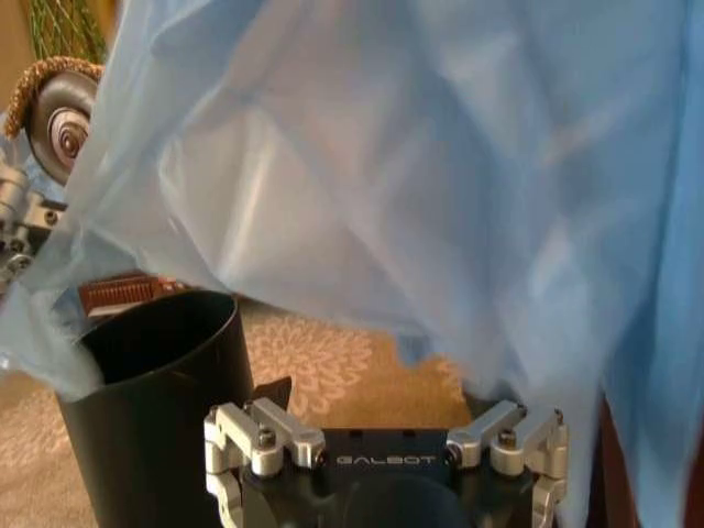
Please tell me the depth of the surface at (405,413) as seen from the camera. (in centimeters)
Answer:
67.9 centimetres
Please tell me the depth of the surface at (161,333) as seen from the camera. (in centimeters)
Answer:
56.1 centimetres
Please tell me the depth of the surface at (382,410) as seen from the camera. (in centimeters)
Answer:
69.6 centimetres
Please tell me the depth of the surface at (213,315) as seen from the camera. (in centimeters)
Answer:
56.8 centimetres
Please tell me the depth of the surface at (356,369) as seen from the camera. (in centimeters)
Answer:
82.2 centimetres
